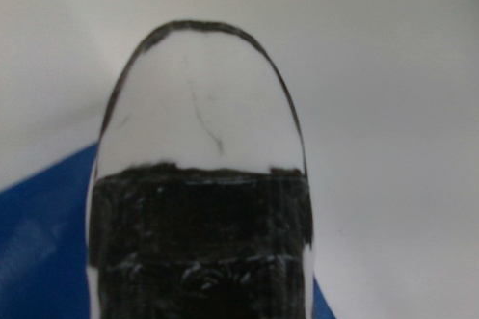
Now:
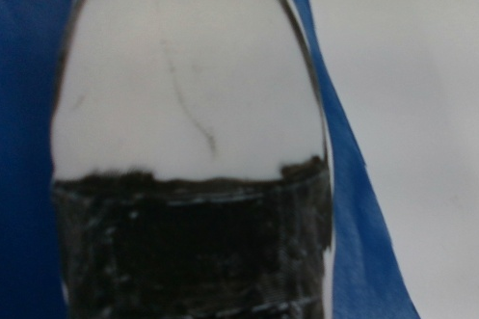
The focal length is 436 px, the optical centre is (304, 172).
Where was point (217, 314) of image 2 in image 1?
moved
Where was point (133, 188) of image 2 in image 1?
moved
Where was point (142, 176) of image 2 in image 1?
moved
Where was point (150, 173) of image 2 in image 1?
moved
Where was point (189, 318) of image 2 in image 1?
moved
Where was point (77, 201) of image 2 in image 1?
on the gripper
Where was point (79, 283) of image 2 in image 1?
on the gripper
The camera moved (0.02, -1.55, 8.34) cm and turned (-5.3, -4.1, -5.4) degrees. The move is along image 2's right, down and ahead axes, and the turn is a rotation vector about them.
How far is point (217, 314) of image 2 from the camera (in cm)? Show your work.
Same point in image 1: it moved, so can't triangulate
Depth by eye ≈ 7.7 cm
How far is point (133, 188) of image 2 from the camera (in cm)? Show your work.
Same point in image 1: it moved, so can't triangulate
Depth by eye ≈ 7.5 cm
